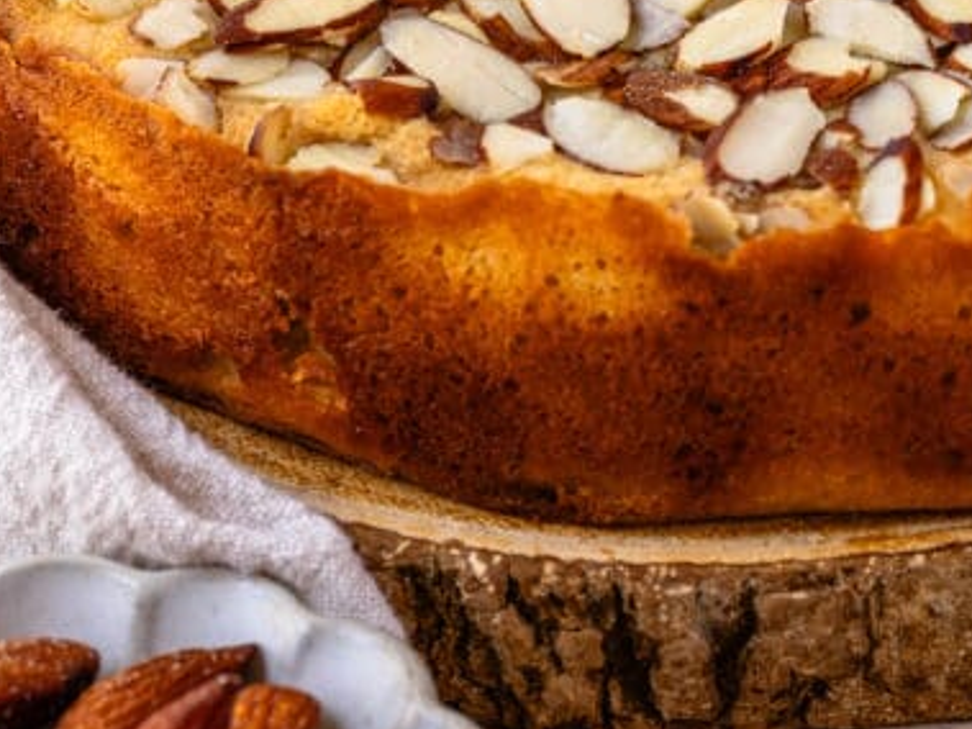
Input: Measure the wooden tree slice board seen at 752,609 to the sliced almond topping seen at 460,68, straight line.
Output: Somewhere around 65 mm.
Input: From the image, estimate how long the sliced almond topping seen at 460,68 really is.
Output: Roughly 18 mm at its longest.
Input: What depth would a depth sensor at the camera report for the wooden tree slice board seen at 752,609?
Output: Maybe 540 mm.
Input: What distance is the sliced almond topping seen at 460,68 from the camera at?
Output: Close to 544 mm.
